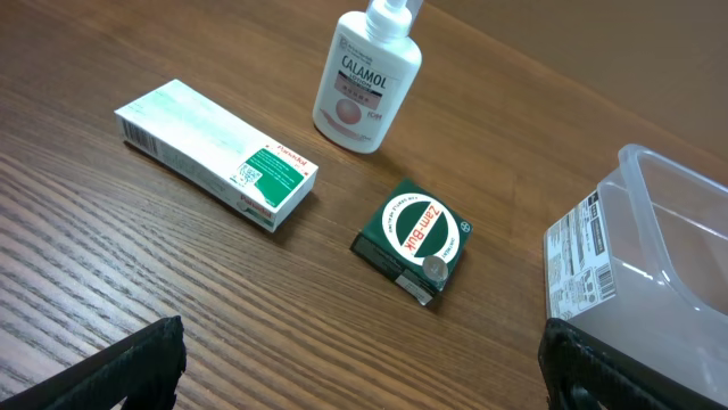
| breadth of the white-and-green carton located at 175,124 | 52 mm |
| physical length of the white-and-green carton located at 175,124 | 122 mm |
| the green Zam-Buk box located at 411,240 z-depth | 240 mm |
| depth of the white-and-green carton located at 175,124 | 232 mm |
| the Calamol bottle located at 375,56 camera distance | 239 mm |
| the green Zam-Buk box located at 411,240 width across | 62 mm |
